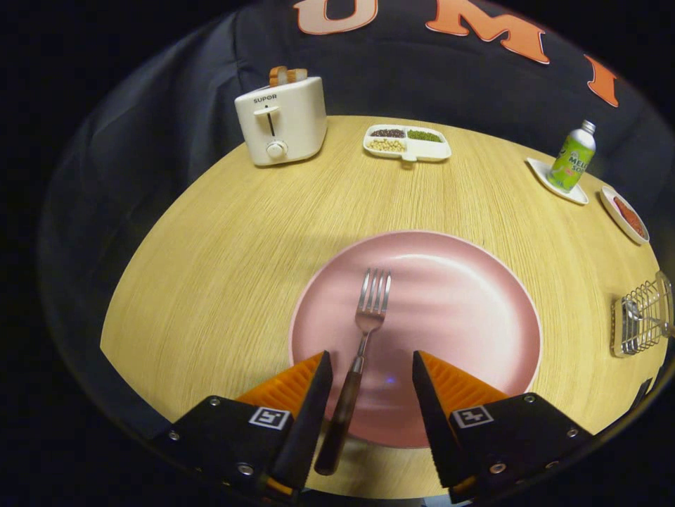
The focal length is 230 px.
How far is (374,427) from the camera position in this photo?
12.5 centimetres

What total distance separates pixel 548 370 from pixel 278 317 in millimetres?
283

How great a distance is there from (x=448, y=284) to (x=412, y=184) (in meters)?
0.195

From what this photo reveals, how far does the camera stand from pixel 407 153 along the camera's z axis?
349 mm

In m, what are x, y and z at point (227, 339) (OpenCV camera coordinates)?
(-0.116, 0.097, 0.202)

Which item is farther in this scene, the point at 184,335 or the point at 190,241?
the point at 190,241

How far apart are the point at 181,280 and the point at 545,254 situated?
485 millimetres

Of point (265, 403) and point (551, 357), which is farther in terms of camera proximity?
point (551, 357)

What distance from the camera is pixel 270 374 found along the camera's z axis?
0.578 feet

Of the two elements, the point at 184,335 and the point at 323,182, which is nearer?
the point at 184,335

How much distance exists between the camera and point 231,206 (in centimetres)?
32.9

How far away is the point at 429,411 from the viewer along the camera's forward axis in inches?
2.90

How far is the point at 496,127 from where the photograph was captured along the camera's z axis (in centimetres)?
47.1

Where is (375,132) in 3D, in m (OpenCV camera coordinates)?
(0.071, -0.300, 0.427)

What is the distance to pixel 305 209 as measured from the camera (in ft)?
0.987

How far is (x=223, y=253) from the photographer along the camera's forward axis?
0.892 feet

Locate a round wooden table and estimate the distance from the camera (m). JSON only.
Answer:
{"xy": [234, 233], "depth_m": 0.290}

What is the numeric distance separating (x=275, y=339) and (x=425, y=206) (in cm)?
25.3
